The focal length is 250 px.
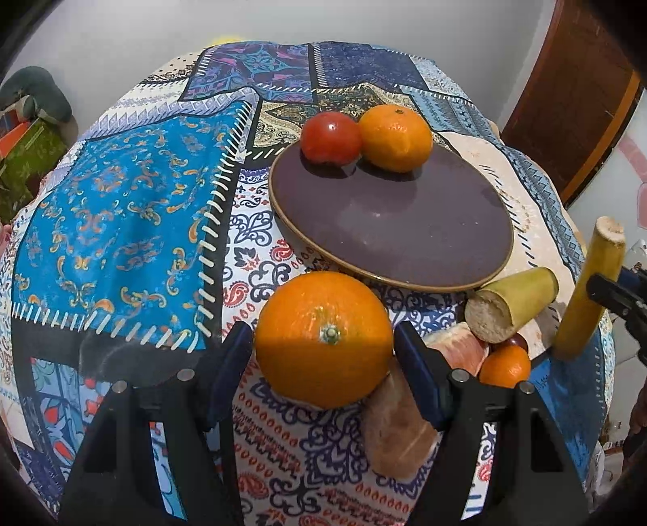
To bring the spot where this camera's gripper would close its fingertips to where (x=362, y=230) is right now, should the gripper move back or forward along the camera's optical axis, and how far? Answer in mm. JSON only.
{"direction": "forward", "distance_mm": 26}

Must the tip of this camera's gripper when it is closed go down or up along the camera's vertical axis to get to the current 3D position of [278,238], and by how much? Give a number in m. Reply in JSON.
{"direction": "up", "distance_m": 0.048}

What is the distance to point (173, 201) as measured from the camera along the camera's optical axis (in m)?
0.16

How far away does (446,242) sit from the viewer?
0.16m

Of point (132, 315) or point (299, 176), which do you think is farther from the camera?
point (299, 176)

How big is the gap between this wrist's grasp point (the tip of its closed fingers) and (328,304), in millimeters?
41

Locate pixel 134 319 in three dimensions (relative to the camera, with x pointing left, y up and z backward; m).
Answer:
(0.110, -0.034, -0.110)

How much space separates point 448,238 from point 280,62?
1.310 feet

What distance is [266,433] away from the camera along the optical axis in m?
0.10

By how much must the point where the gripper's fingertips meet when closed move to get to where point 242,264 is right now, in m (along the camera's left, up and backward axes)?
(0.046, 0.033, -0.004)

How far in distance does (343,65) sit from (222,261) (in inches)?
16.31

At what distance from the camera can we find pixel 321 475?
0.09 meters

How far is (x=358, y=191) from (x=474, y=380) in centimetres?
15.0

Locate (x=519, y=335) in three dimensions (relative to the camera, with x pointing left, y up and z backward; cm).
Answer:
(-12.8, -4.9, -12.1)

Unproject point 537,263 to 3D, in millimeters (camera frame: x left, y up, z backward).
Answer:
(-208, -3, -177)

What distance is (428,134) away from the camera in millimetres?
174

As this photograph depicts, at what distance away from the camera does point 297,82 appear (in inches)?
12.03

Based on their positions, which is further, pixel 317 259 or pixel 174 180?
pixel 174 180

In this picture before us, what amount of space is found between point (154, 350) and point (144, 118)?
0.949ft

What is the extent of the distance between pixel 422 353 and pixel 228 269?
106 mm

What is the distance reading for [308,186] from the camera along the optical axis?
6.67 inches

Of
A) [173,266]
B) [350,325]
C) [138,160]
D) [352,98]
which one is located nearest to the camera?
[350,325]

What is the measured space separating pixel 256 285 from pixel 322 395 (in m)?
0.07

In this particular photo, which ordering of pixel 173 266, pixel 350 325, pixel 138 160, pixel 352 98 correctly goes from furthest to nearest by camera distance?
pixel 352 98 → pixel 138 160 → pixel 173 266 → pixel 350 325

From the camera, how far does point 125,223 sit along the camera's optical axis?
0.13m

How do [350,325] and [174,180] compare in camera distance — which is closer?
[350,325]

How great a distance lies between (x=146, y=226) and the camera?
0.463ft
